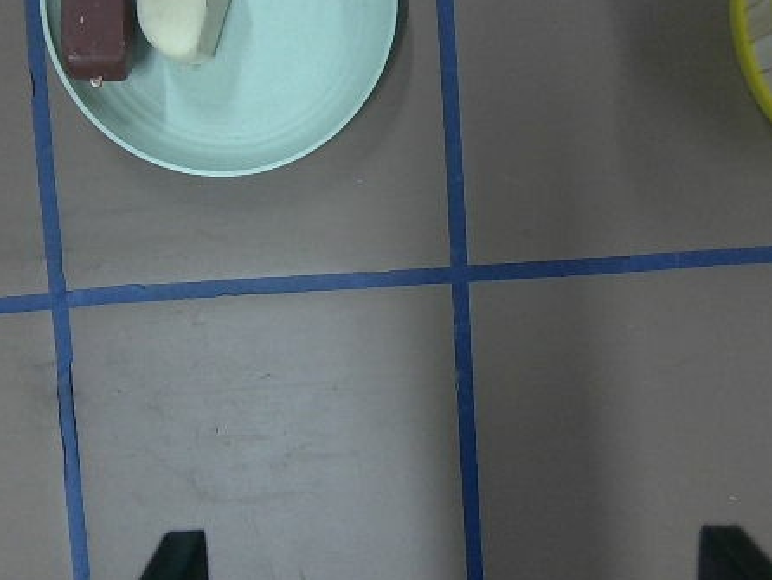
the mint-green round plate seen at [308, 26] left/right of gripper: left
EE vertical move in image to aim at the mint-green round plate seen at [308, 26]: up
depth at the mint-green round plate seen at [308, 26]: 47 cm
